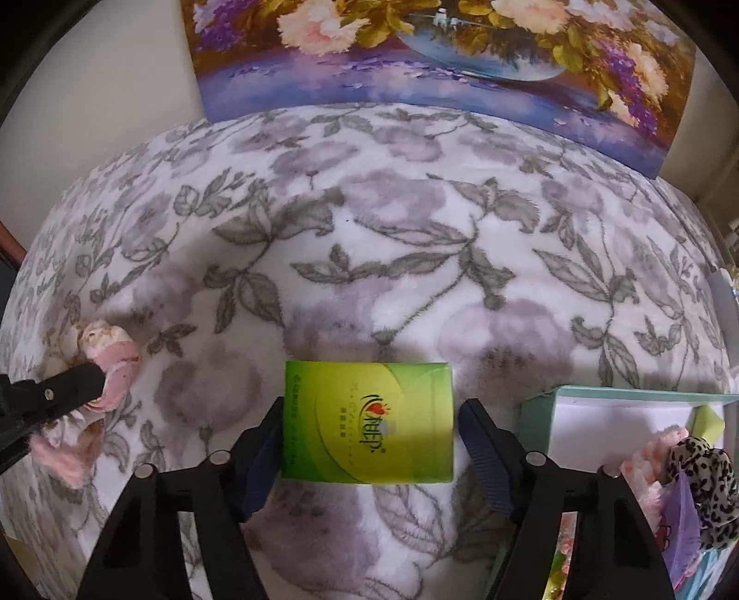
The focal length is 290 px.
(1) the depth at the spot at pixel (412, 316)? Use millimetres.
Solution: 134 millimetres or so.
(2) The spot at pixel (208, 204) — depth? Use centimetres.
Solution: About 17.3 centimetres from the camera.
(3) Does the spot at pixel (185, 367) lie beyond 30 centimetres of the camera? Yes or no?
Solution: No.
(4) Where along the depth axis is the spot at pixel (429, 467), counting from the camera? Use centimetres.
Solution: Somewhere near 8.9 centimetres.
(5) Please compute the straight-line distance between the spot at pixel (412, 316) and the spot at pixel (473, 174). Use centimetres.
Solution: Best guess: 12.5 centimetres.
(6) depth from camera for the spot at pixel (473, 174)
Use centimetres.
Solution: It's 17.6 centimetres away.
